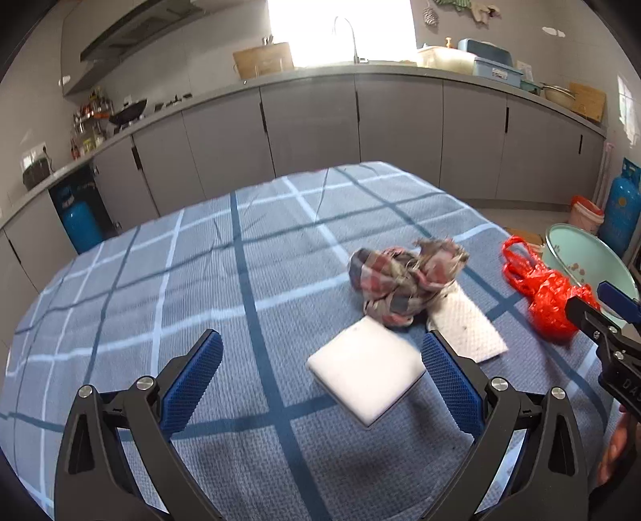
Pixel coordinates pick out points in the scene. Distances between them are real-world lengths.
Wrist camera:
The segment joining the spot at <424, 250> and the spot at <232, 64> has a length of 176.4 centimeters.
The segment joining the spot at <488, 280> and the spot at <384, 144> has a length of 103.0 centimeters.
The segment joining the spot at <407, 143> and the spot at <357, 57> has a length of 68.5 centimeters.
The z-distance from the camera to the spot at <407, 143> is 103.5 centimeters.
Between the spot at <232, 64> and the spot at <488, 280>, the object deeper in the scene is the spot at <232, 64>.
